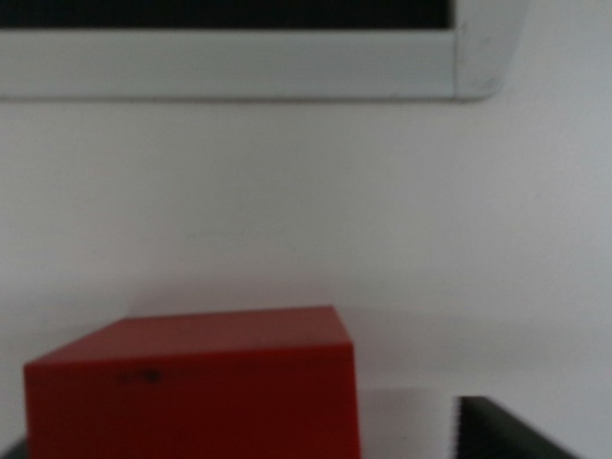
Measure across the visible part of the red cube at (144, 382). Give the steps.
True size ≈ 5.8 cm
Edge pixels: (24, 382), (355, 382)
Apparent size = 355 - 24 = 331 px
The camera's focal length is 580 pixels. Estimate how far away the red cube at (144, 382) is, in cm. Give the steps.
Distance from the camera = focal length × true size / apparent size = 580 × 5.8 / 331 = 10.2 cm
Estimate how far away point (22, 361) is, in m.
0.16
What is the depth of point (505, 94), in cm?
14.3
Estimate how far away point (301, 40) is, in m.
0.15
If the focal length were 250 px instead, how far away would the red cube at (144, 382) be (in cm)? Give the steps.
Distance from the camera = focal length × true size / apparent size = 250 × 5.8 / 331 = 4.4 cm
